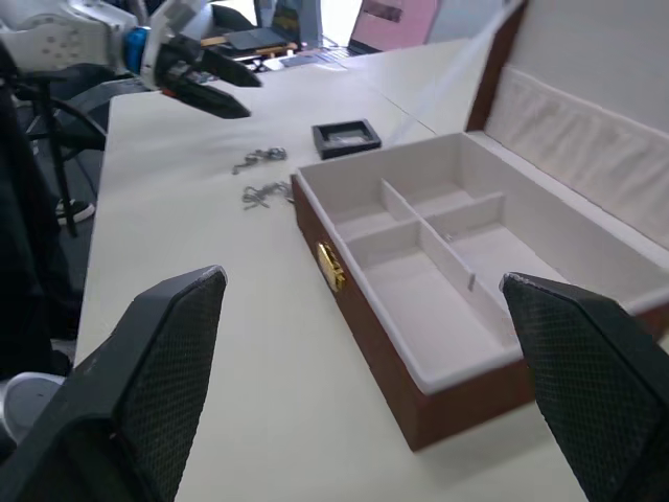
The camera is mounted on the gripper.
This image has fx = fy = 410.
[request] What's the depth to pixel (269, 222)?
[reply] approx. 38.2 cm
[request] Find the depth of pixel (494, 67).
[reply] approx. 34.9 cm
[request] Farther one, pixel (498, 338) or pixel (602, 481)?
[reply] pixel (498, 338)
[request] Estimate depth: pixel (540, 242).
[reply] approx. 30.9 cm
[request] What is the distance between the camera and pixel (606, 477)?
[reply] approx. 6.7 cm
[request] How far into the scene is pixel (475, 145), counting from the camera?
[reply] approx. 35.7 cm
